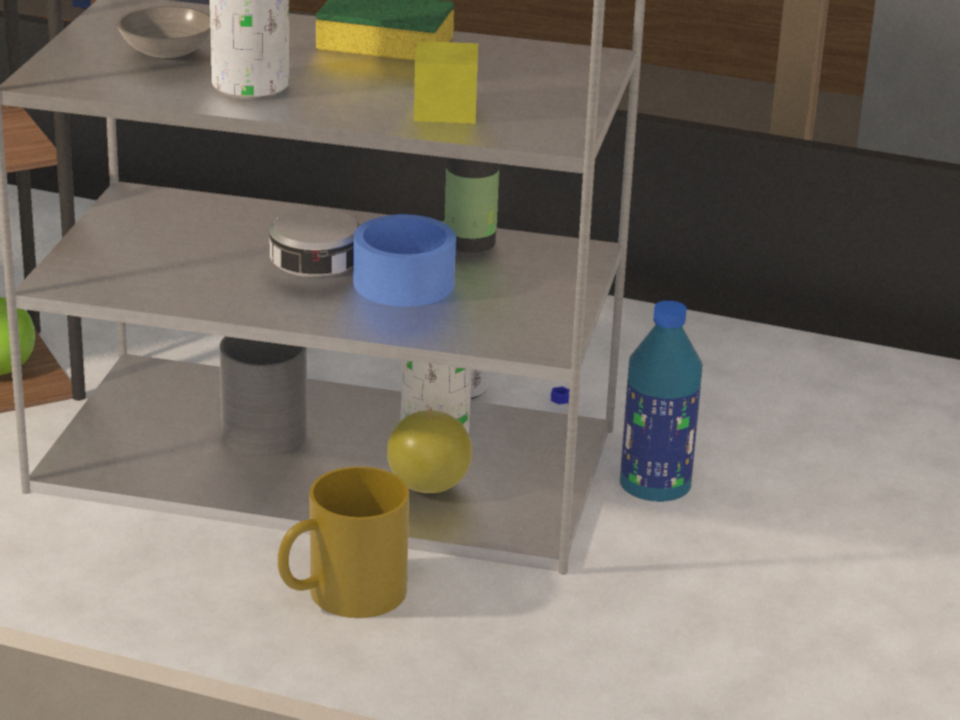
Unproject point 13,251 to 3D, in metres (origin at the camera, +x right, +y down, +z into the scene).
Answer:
(-0.535, -0.124, 2.476)

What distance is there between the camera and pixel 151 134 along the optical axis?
8.571ft

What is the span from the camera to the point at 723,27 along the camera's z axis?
4899mm

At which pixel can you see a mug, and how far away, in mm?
(263, 396), 2043 mm

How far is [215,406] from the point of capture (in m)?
2.156

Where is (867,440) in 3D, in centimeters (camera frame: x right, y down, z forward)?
(38.9, 8.1, 216.7)

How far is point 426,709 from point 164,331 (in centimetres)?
70.5

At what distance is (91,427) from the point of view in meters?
2.112

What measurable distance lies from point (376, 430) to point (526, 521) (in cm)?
21.3

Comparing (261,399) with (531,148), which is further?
(261,399)

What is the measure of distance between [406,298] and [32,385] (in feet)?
1.565

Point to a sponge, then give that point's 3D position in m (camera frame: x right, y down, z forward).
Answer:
(383, 26), at (-0.086, -0.297, 1.920)

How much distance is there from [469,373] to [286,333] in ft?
0.827

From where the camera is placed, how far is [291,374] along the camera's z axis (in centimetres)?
204.6

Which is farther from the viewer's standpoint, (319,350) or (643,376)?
(319,350)

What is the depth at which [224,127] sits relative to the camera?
180.6 cm

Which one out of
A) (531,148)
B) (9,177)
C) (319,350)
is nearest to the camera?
(531,148)

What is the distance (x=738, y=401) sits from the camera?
2.227 meters

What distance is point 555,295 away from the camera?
77.36 inches
